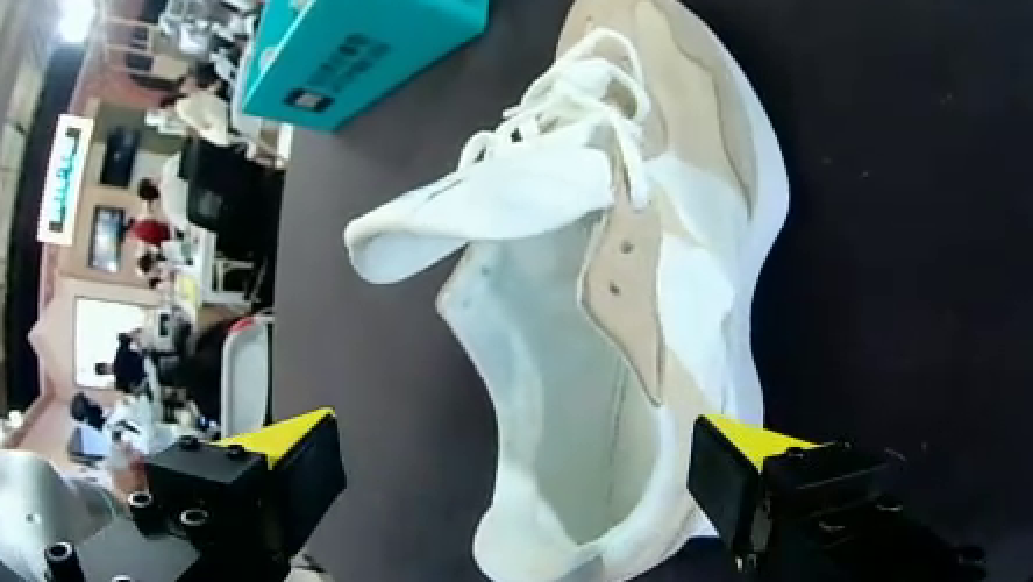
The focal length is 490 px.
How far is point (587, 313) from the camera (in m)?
0.138
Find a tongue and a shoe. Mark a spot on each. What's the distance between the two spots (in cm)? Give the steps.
Tongue: at (538, 187), depth ≈ 13.7 cm
Shoe: at (615, 217), depth ≈ 15.1 cm
Offset in the image plane ≈ 2.6 cm
Depth offset = 15.1 - 13.7 = 1.4 cm
Total distance = √(offset in the image plane² + depth offset²) = √(2.6² + 1.4²) = 3.0 cm
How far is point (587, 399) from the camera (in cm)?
20.0
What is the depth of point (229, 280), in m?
2.416
